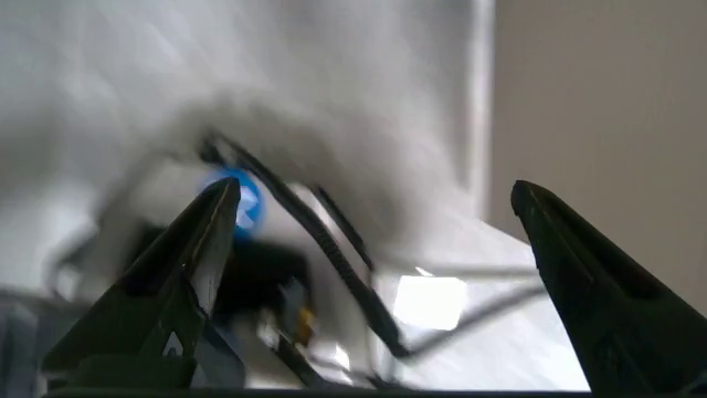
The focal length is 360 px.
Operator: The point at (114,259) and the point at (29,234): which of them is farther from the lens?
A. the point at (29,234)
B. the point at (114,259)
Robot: A
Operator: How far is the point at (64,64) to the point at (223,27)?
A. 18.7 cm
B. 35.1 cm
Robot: B
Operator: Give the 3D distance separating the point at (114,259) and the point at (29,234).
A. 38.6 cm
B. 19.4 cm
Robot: A
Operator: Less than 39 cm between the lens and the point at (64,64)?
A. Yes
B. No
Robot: B
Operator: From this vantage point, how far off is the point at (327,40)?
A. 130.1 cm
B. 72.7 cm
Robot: B
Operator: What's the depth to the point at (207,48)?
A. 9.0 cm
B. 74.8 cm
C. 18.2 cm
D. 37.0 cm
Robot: B
